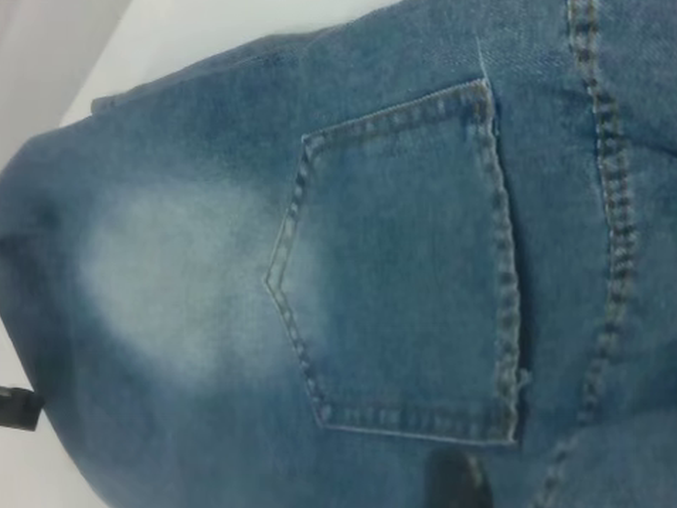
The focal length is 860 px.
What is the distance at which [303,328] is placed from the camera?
13.41 inches

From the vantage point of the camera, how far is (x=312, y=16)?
0.360 metres

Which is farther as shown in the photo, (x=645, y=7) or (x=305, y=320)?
(x=305, y=320)

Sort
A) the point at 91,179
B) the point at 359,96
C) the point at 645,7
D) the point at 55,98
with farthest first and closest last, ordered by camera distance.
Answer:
the point at 55,98, the point at 91,179, the point at 359,96, the point at 645,7

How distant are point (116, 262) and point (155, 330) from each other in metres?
0.048

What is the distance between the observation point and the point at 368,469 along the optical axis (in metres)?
0.318

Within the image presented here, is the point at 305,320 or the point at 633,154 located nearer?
the point at 633,154

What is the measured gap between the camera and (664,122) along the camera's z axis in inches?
8.61

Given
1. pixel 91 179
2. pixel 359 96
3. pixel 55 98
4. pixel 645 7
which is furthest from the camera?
pixel 55 98

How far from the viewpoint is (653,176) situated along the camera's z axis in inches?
8.66

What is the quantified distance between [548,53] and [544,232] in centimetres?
5.1

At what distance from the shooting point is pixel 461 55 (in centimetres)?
27.3

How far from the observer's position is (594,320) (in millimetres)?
236

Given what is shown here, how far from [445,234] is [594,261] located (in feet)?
0.195

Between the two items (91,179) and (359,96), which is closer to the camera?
(359,96)

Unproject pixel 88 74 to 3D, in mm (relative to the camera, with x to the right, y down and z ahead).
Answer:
(-175, -126, 615)

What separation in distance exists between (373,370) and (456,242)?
6.5cm

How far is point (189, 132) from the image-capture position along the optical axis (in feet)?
1.272

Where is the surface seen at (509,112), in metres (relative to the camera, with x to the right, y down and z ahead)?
(0.051, -0.042, 0.258)

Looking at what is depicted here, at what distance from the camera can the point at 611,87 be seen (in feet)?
0.753

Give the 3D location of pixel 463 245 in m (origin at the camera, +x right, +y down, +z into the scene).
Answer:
(0.040, -0.003, 0.275)

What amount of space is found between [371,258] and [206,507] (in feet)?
0.531

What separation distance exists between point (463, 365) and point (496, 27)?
0.106 metres
